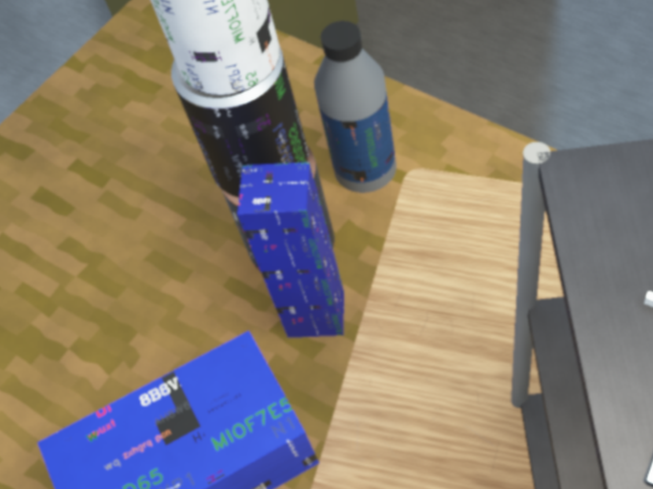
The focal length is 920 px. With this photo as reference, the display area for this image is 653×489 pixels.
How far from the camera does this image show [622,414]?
0.36 metres

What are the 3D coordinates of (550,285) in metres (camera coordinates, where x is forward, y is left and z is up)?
(0.736, -0.181, -0.033)

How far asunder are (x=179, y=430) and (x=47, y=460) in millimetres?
91

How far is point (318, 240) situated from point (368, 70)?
0.15m

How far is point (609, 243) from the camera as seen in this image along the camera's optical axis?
40.5 cm

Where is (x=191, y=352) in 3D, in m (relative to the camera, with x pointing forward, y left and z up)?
(0.755, 0.108, -0.087)

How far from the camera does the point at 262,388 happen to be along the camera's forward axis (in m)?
0.66

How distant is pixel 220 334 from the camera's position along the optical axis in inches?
29.92

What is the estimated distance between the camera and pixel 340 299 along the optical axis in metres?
0.74

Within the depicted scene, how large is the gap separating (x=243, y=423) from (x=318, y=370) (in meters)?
0.10

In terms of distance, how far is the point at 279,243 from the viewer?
630 millimetres

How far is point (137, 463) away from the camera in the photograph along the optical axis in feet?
2.10

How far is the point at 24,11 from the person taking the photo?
217.1 centimetres

